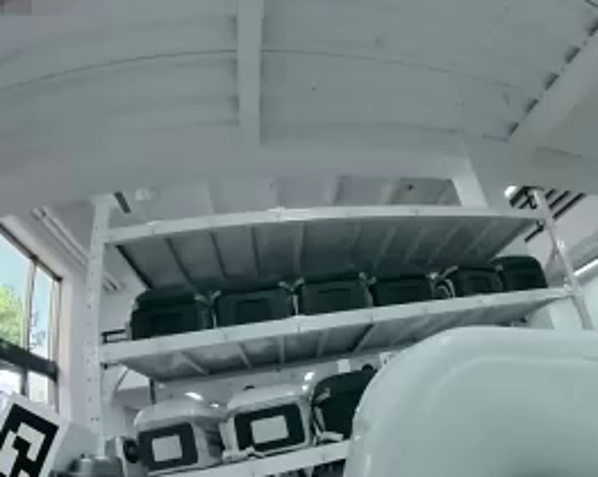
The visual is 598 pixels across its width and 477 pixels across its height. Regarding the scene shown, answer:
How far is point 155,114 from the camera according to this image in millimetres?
2146

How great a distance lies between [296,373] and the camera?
1.663 metres

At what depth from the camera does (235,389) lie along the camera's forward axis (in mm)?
1594

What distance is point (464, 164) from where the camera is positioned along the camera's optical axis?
2.319 m

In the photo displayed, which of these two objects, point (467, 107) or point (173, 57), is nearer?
point (173, 57)

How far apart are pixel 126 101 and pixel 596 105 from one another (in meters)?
3.212

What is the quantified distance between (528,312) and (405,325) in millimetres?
743

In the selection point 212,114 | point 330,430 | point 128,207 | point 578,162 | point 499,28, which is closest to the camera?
point 330,430

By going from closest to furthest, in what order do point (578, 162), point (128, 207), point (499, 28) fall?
point (499, 28) < point (578, 162) < point (128, 207)

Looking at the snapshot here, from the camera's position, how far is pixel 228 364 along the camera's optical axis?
1.531 m

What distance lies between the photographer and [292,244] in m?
1.566

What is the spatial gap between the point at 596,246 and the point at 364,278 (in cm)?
500.3

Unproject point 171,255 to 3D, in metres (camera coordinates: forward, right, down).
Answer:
(1.496, -0.534, 0.057)

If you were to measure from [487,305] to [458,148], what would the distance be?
1.651 meters

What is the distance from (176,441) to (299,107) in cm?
195.1

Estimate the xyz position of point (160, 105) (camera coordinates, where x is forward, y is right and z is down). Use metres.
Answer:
(2.097, -0.820, -0.789)

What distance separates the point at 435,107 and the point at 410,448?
2582 millimetres

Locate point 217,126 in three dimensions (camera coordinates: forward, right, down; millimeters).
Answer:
(2298, -524, -713)

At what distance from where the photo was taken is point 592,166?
261.6 centimetres

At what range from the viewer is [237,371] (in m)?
1.627

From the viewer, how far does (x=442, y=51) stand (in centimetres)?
190.8

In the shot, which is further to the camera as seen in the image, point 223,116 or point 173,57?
point 223,116
